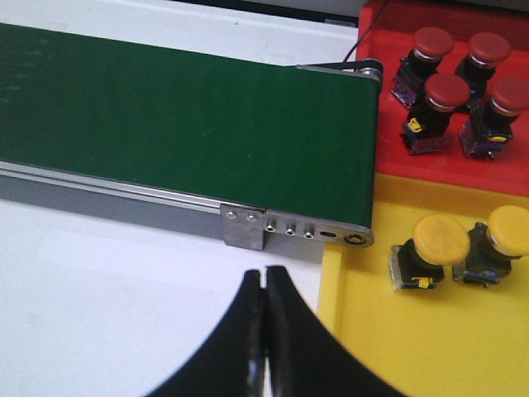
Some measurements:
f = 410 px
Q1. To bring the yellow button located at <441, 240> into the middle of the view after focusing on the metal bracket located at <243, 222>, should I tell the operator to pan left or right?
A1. right

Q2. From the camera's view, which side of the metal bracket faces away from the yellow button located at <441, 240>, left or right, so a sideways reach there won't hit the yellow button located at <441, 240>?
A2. left

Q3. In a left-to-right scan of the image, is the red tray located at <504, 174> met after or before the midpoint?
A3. after

